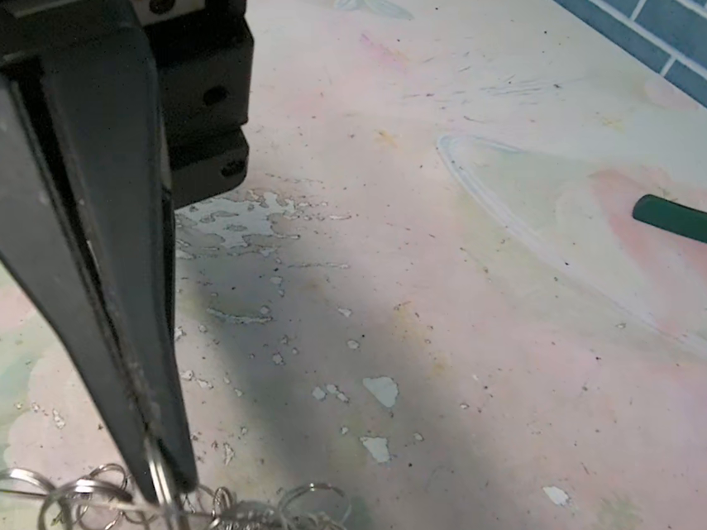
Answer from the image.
Input: Distance, the spot at pixel (504, 368) to the spot at pixel (82, 91)? I need it in inches.
Output: 12.4 inches
Input: What's the distance to the spot at pixel (130, 183) from the camera position? I need it in inches.
Output: 3.9 inches
Input: From this vantage point, how far off is the spot at pixel (442, 103)? I need it in inches.
Output: 21.4 inches
Input: Which sits further from the lens, the spot at pixel (432, 185) or the spot at pixel (352, 247)?
Output: The spot at pixel (432, 185)
Input: How far is the spot at pixel (82, 91) from where the picture was taken? I need it in inches.
Output: 3.8 inches
Input: depth of the spot at pixel (558, 268)
I need it in inches.
Output: 17.1 inches
Input: Estimate the real-world distance between the spot at pixel (130, 183) and the spot at pixel (558, 268). I need it in inches.
Output: 15.0 inches
